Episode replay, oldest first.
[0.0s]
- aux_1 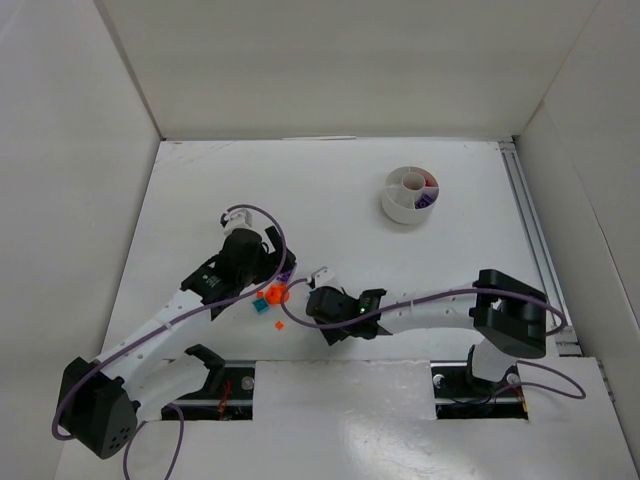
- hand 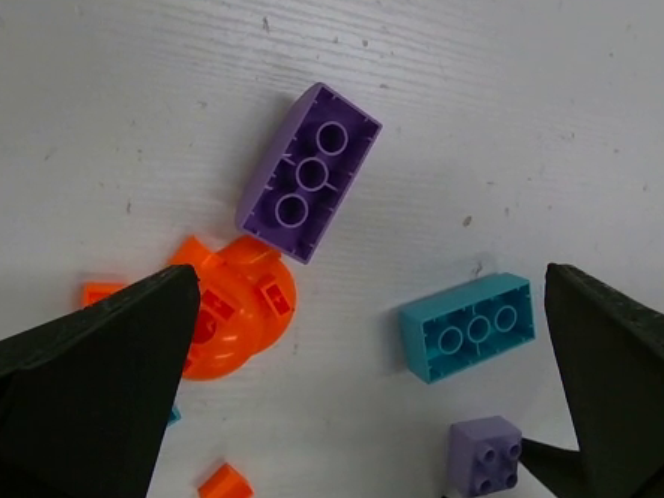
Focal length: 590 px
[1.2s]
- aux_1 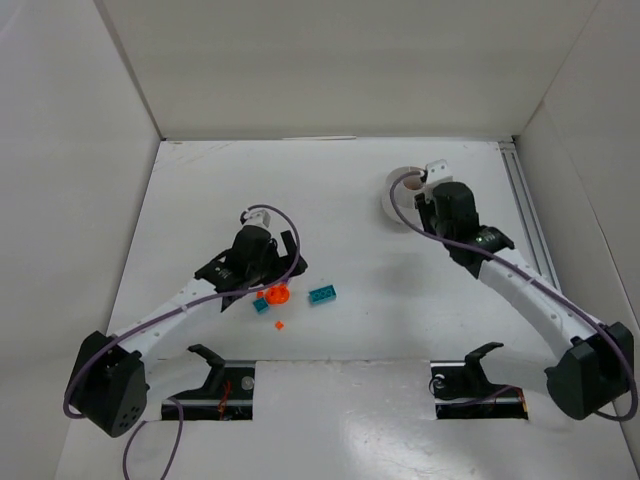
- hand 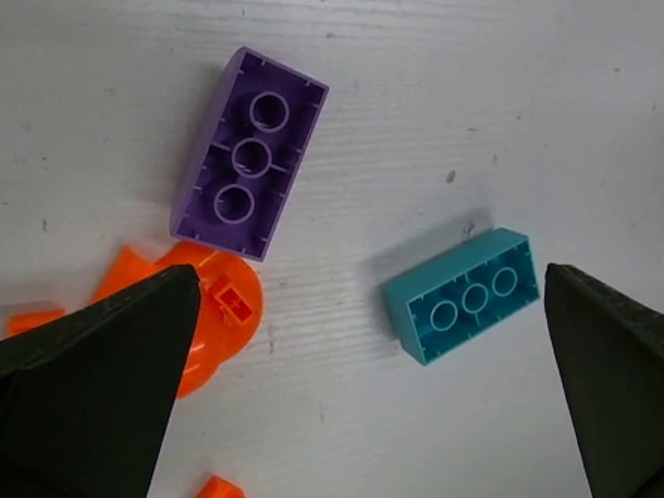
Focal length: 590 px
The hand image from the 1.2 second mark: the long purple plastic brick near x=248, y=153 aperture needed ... 3.4 cm
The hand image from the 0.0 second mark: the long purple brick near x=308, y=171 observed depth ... 23.2 cm
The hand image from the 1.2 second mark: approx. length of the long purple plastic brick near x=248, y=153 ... 6.3 cm
